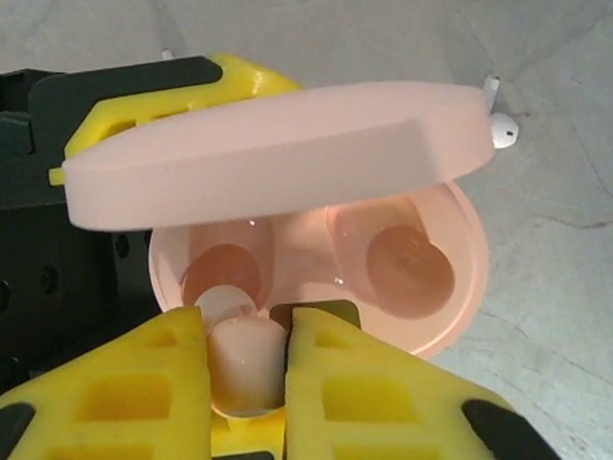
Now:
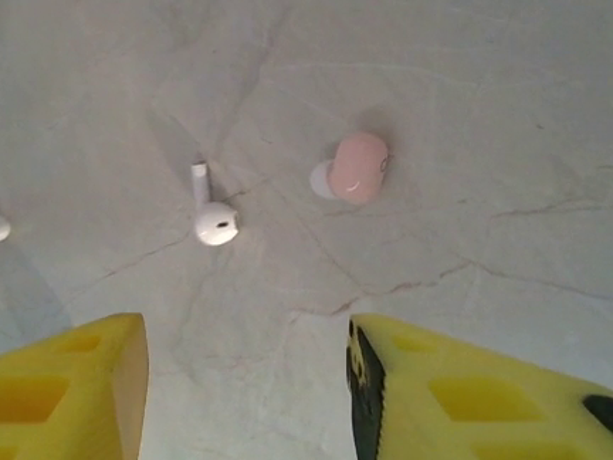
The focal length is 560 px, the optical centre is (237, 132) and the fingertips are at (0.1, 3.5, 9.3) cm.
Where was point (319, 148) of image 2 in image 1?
out of view
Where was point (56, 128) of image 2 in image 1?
[308, 3]
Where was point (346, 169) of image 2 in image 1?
out of view
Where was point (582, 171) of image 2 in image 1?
out of view
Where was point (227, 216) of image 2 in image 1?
[514, 128]
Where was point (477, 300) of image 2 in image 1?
out of view
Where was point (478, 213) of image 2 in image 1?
out of view
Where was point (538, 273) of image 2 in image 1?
out of view
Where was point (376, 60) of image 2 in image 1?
out of view
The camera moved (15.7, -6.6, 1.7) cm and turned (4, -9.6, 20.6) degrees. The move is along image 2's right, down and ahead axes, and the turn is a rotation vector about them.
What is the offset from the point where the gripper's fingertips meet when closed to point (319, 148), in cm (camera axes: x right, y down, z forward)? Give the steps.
Same point in image 1: out of view, so can't triangulate
Depth ≈ 18.3 cm
Right of the camera = (x - centre x) · depth / focal length = (319 - 237) · 18.3 / 560 = 2.7 cm
Down from the camera = (y - centre y) · depth / focal length = (148 - 132) · 18.3 / 560 = 0.5 cm
From the fingertips = (right, down, depth) - fingertips = (2.7, 0.5, 18.3) - (0.1, 3.5, 9.3) = (2.6, -3.0, 9.0) cm
Is that point where the fingertips would close? no
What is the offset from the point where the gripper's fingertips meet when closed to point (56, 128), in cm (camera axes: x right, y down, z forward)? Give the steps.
Same point in image 1: (308, 3)
Lens distortion: small
Without the rotation = (308, 3) rotated by (-4, 9.6, -20.6) degrees = (358, 6)
Parallax in x = 358 - 56 = 302 px
Pixels from centre = 358 - 237 = 121 px
Depth = (focal length · move right - pixels from centre · move ahead) / parallax = (560 · 15.7 - 121 · 1.7) / 302 = (8792 - 205.7) / 302 = 8586.3 / 302 = 28.4 cm
Right of the camera = (x - centre x) · depth / focal length = (56 - 237) · 28.4 / 560 = -9.2 cm
Down from the camera = (y - centre y) · depth / focal length = (128 - 132) · 28.4 / 560 = -0.2 cm
From the fingertips = (right, down, depth) - fingertips = (-9.2, -0.2, 28.4) - (0.1, 3.5, 9.3) = (-9.3, -3.7, 19.1) cm
Is that point where the fingertips would close? no
